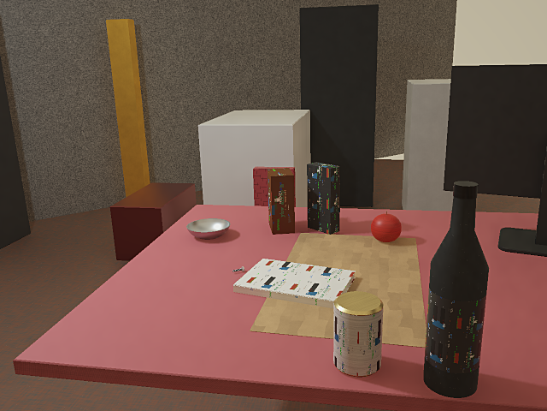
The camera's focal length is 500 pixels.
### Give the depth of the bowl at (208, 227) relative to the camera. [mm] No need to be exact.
Looks like 1428 millimeters.

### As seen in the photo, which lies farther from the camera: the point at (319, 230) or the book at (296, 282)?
The point at (319, 230) is the more distant one.

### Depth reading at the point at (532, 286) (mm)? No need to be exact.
1039 millimeters, roughly.

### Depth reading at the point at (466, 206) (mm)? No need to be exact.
About 655 millimeters.

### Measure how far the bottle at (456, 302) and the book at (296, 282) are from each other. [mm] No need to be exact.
They're about 427 millimeters apart.

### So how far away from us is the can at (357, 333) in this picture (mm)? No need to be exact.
Maybe 738 millimeters.

